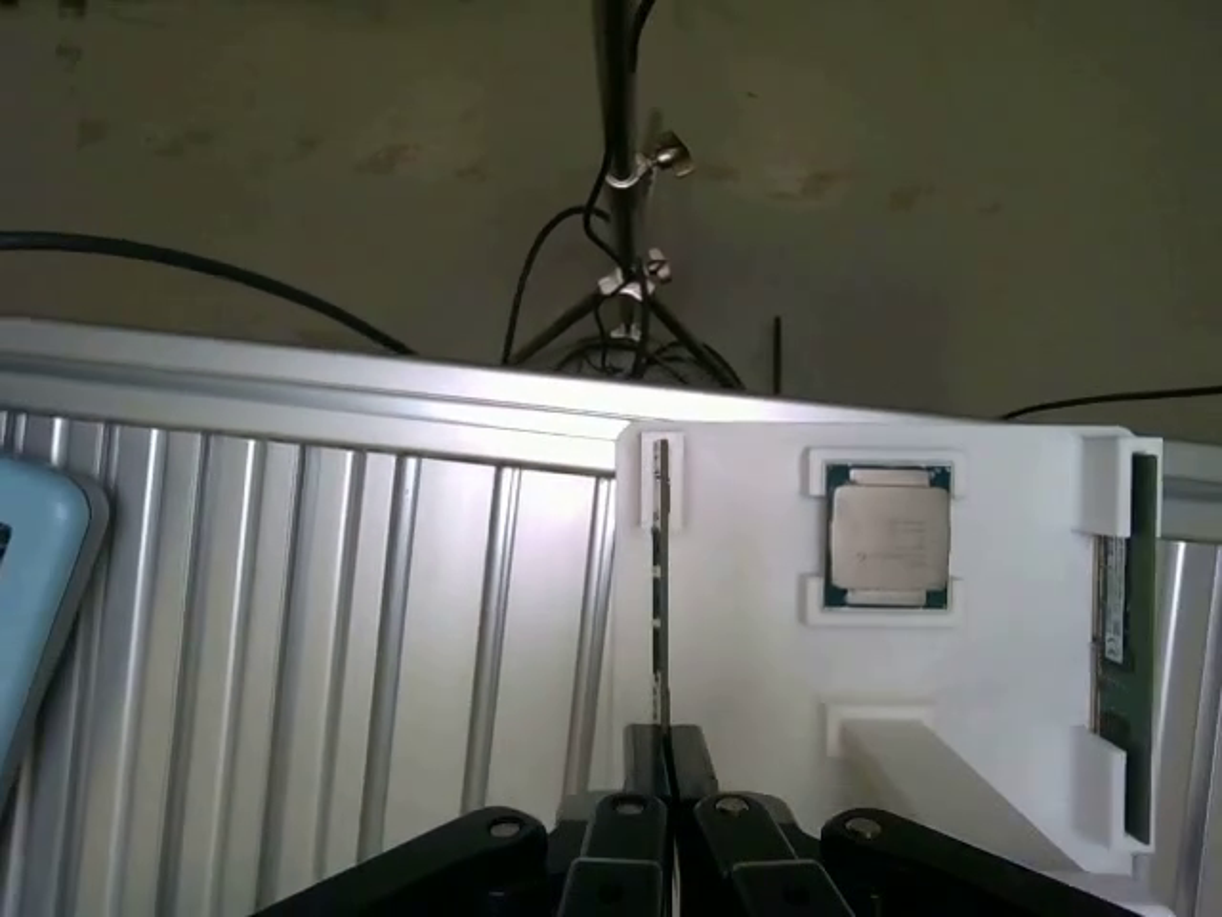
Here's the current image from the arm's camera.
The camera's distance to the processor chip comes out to 27 centimeters.
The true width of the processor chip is 4 centimeters.
